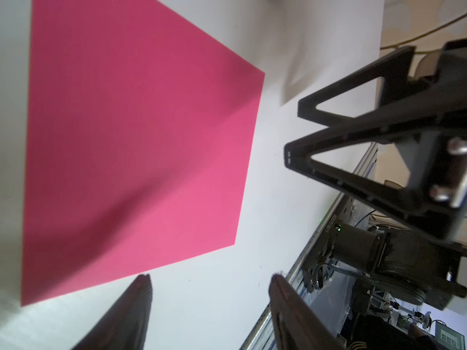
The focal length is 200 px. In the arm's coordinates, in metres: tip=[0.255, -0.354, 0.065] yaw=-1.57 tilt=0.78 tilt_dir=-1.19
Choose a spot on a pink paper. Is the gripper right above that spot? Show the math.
Pink paper: at (144, 97)
Where the gripper would land: (161, 243)
Gap right in the picture ≈ -0.007 m
Gap up in the picture ≈ 0.085 m
Picture right, in the arm's axes = (cos(yaw), sin(yaw)) = (cos(-1.57), sin(-1.57)) = (0.001, -1.000)
Picture up, in the arm's axes = (-sin(yaw), cos(yaw)) = (1.000, 0.001)
Move = gap right · picture right + gap up · picture up = -0.007 · (0.001, -1.000) + 0.085 · (1.000, 0.001) = (0.085, 0.007) m
New position = tip + move = (0.255, -0.354) + (0.085, 0.007) = (0.340, -0.347) m
Length of the move = √(0.085² + 0.007²) = 0.085 m
Lined up (within 0.02 m)? 0.085 ≥ 0.02, so no
